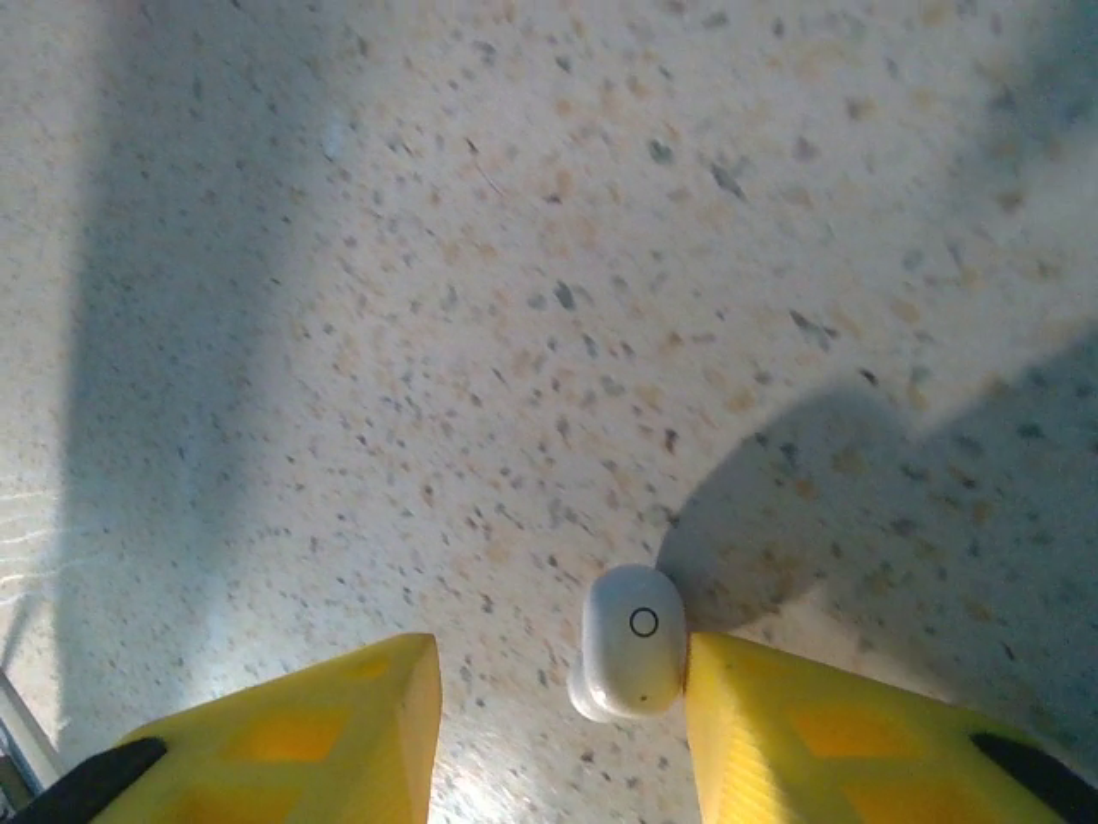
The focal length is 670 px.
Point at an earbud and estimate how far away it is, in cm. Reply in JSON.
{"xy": [635, 641], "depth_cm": 9.5}
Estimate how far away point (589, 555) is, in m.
0.113
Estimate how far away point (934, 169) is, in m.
0.076
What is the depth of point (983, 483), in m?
0.077
